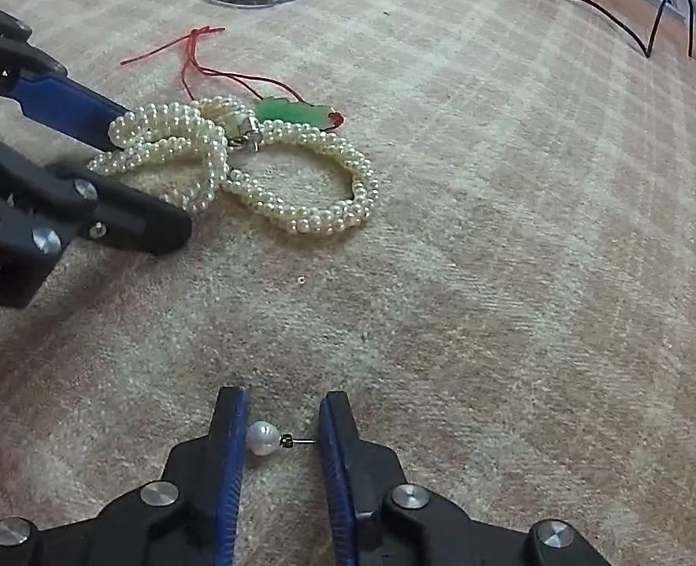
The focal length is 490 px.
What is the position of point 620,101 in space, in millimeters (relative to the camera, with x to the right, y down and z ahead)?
(162, -102, 236)

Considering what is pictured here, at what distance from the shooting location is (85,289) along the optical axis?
5.17 inches

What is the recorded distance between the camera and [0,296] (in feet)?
0.257

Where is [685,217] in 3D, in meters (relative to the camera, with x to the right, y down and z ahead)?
(0.163, -0.029, 0.189)

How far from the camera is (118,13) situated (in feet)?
0.728

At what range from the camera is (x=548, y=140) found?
0.199 metres

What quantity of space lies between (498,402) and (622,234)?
96 millimetres

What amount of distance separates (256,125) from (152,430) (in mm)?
115

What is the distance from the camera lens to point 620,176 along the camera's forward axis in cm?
19.5

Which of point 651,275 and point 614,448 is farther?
point 651,275

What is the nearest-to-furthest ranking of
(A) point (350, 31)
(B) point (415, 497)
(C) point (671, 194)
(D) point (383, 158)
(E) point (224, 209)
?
(B) point (415, 497)
(E) point (224, 209)
(D) point (383, 158)
(C) point (671, 194)
(A) point (350, 31)

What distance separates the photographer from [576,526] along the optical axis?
114 mm

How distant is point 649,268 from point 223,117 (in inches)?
6.95

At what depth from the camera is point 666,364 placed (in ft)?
0.475

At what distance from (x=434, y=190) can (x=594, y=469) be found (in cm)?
10.8

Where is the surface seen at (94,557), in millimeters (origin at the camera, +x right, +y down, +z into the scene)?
(-35, 41, 55)

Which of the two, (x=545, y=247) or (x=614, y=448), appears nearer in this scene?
(x=614, y=448)

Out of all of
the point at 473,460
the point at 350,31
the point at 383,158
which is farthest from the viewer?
the point at 350,31

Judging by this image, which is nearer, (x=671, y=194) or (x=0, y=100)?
(x=0, y=100)

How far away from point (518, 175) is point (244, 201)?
0.350ft

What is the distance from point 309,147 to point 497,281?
3.23 inches

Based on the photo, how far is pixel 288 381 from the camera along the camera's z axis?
0.416 feet

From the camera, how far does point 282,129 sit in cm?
17.2
